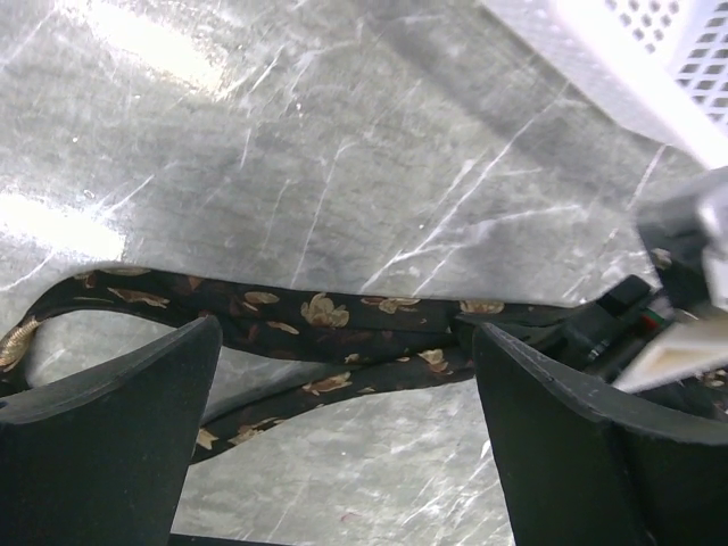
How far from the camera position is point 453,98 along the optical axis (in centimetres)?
25.9

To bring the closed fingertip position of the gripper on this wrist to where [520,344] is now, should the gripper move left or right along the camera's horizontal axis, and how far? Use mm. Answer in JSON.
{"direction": "right", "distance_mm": 48}

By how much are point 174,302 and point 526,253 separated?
0.759 feet

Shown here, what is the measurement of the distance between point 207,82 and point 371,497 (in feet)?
0.97

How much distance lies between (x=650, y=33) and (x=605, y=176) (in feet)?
0.30

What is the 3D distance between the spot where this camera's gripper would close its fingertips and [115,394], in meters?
0.08

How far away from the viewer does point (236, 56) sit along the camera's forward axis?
0.21 m

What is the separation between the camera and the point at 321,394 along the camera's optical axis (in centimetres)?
26.8

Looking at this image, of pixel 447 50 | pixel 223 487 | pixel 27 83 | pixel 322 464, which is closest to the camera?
pixel 27 83

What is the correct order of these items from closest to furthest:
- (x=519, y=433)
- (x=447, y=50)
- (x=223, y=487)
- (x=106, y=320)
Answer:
(x=519, y=433)
(x=106, y=320)
(x=447, y=50)
(x=223, y=487)

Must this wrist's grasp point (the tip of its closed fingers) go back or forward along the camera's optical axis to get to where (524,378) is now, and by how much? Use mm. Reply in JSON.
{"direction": "back", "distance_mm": 49}

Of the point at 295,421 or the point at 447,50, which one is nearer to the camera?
the point at 447,50

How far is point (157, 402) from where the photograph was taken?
0.343 feet

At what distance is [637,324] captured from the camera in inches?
6.93

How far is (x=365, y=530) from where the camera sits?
34.2 cm

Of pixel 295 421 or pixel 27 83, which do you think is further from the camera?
pixel 295 421

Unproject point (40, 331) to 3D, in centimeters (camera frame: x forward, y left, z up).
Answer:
(21.7, 15.9, -2.7)

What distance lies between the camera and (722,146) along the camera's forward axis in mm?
199

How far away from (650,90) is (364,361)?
0.20 m

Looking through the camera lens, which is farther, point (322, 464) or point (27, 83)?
point (322, 464)

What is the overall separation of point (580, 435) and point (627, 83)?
0.16 metres

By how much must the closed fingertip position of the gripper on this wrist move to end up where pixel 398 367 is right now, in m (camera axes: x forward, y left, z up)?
(0.137, -0.029, -0.041)

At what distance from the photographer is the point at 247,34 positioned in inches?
8.27

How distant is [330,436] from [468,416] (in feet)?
0.37

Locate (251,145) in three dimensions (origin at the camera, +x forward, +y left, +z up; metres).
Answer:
(0.226, 0.056, 0.067)

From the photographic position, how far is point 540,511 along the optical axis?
0.300ft

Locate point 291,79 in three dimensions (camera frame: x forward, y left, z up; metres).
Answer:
(0.224, 0.036, 0.099)
